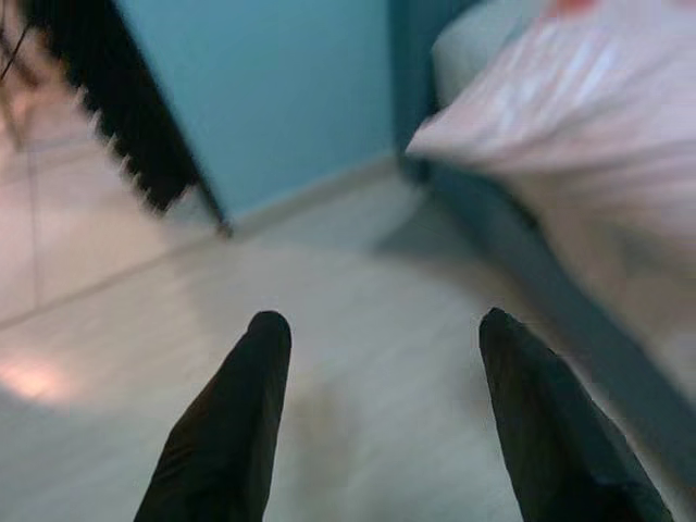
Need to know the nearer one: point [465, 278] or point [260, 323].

Point [260, 323].

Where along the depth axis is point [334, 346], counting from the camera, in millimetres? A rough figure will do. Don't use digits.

Eight hundred sixteen millimetres.

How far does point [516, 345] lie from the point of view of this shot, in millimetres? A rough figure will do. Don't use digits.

Eighty-eight millimetres.

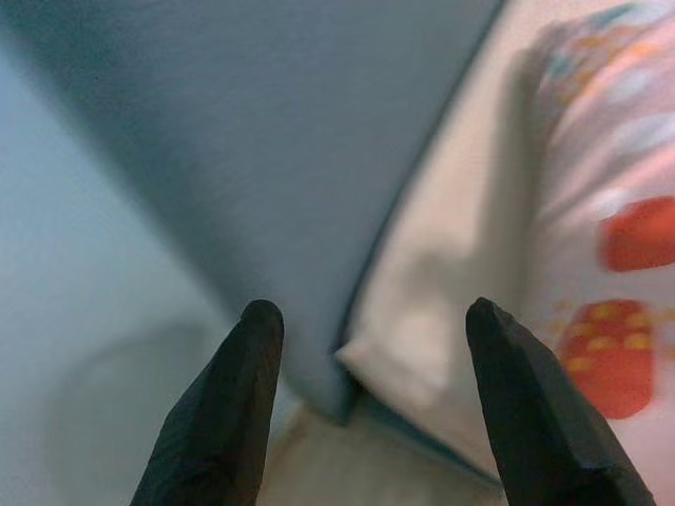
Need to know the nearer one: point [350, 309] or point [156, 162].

Point [156, 162].

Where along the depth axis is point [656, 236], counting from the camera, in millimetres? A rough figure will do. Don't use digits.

Two hundred fifty-four millimetres.

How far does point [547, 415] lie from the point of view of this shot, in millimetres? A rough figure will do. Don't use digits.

Seventy millimetres.

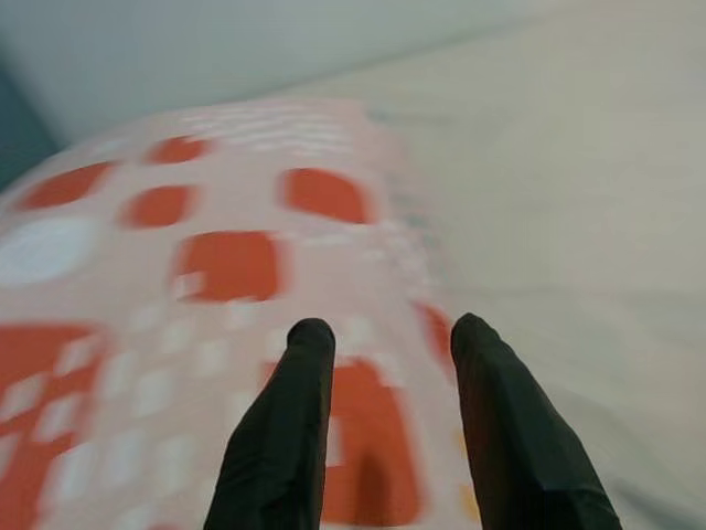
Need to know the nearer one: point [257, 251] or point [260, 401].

Point [260, 401].

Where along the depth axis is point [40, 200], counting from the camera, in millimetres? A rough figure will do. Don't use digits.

Two hundred fifty-four millimetres.

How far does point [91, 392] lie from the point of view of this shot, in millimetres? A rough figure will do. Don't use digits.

One hundred sixty-six millimetres.

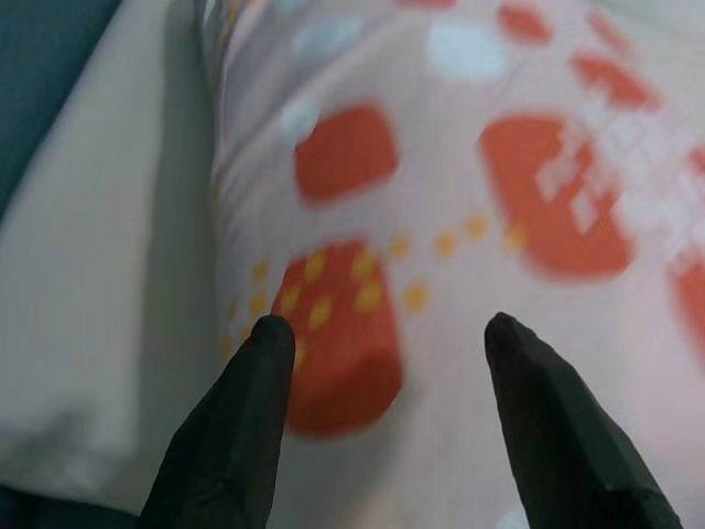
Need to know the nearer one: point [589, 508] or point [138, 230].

Point [589, 508].

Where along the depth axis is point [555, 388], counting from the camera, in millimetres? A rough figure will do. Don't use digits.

Seventy-eight millimetres.

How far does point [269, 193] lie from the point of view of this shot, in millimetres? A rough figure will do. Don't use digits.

One hundred ninety-three millimetres.

